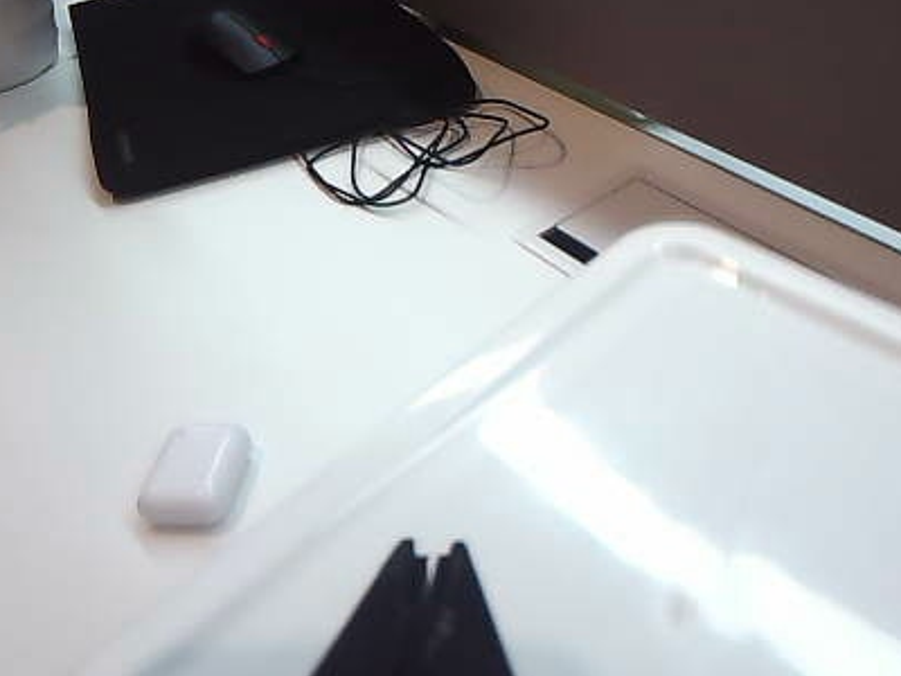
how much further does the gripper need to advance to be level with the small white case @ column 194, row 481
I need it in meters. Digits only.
0.280

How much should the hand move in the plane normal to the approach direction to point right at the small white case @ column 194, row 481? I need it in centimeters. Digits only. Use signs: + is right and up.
-15.8, -29.5

